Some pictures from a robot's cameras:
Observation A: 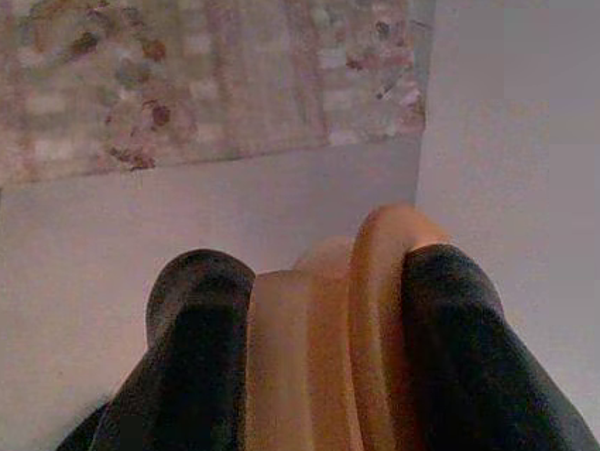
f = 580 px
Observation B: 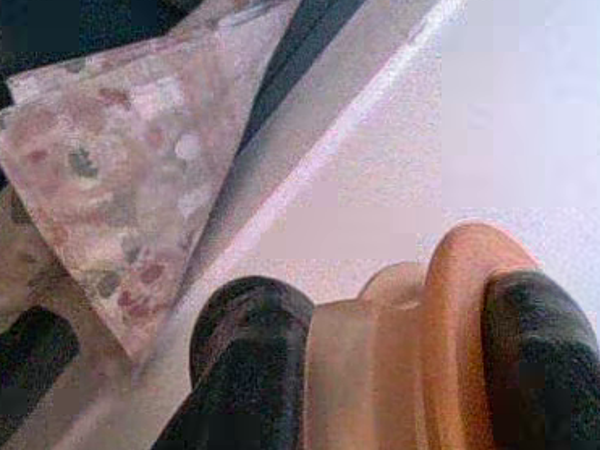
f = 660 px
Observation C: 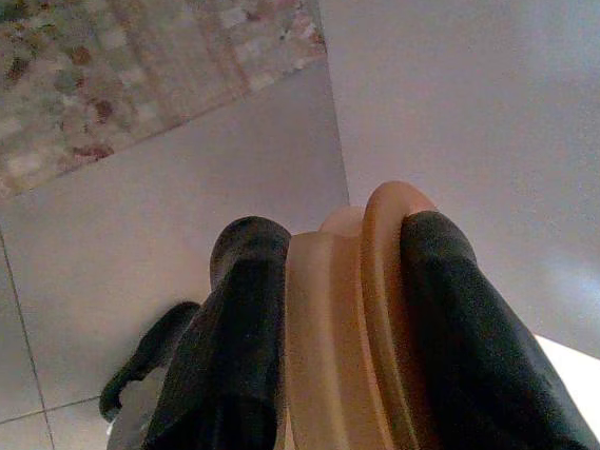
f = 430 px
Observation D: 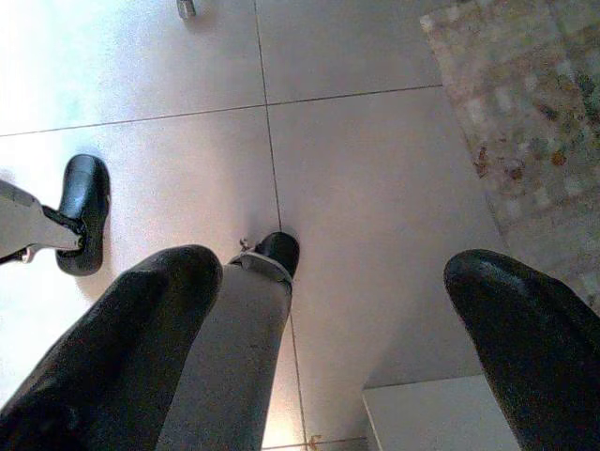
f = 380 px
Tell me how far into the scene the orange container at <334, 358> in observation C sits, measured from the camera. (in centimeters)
Approximately 6.9 cm.
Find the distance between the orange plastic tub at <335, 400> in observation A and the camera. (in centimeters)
Approximately 6.9 cm.
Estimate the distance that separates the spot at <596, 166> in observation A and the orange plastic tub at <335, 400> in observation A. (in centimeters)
Approximately 45.6 cm.
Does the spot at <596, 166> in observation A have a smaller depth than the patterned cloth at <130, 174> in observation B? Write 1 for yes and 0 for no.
1
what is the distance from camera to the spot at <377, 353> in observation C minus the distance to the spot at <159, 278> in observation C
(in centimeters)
Approximately -54.3 cm.
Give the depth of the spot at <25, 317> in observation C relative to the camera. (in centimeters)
Approximately 57.8 cm.
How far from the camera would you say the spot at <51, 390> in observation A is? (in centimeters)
Approximately 60.0 cm.
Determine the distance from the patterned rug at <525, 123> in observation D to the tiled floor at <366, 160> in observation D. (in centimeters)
Approximately 26.8 cm.
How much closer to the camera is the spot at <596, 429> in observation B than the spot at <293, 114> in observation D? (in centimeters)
54.7 cm.
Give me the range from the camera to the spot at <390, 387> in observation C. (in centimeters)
Approximately 6.4 cm.
